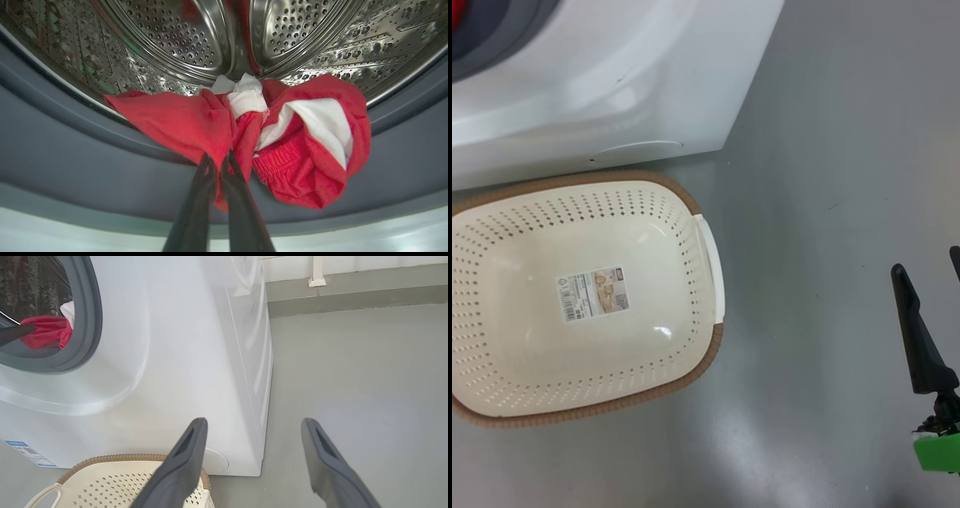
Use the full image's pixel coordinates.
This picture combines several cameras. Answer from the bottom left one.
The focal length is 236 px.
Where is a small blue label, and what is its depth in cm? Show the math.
Position in the image: (29, 453)
Endpoints: (12, 441), (49, 467)
Apparent size = √((49 - 12)² + (467 - 441)²) = 45 px
True size ≈ 10.0 cm
Distance from the camera = focal length × true size / apparent size = 236 × 10.0 / 45 = 52.4 cm
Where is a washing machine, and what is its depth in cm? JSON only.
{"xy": [169, 334], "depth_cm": 25.2}
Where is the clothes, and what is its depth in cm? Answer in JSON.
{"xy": [46, 332], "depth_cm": 34.4}
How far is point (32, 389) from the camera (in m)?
0.378
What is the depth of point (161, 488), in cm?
6.5
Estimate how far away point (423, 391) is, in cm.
56.5
